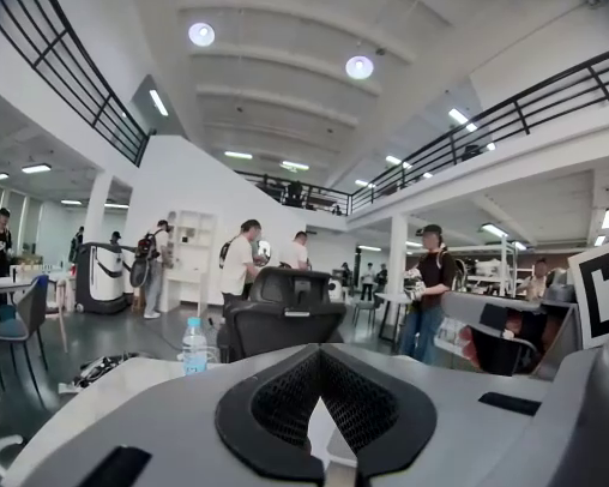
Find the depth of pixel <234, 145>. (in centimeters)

approx. 582 cm

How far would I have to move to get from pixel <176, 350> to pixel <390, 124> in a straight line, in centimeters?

approx. 577 cm

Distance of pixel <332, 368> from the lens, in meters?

approx. 0.08 m

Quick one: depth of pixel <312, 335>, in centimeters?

approx. 76 cm

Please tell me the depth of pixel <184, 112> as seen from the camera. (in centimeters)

approx. 364 cm

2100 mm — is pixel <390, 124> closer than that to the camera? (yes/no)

no

